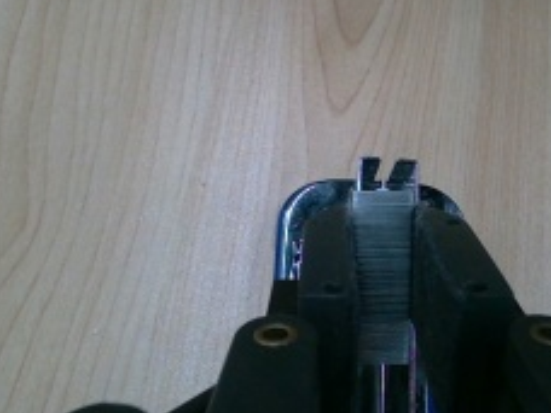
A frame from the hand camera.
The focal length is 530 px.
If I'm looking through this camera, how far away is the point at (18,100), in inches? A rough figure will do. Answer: 7 inches
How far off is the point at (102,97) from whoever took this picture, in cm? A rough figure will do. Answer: 19 centimeters
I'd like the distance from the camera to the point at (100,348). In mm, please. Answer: 157 millimeters
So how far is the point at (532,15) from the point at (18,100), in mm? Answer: 186 millimeters
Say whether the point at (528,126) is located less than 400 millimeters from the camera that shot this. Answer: Yes
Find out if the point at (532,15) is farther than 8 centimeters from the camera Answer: Yes
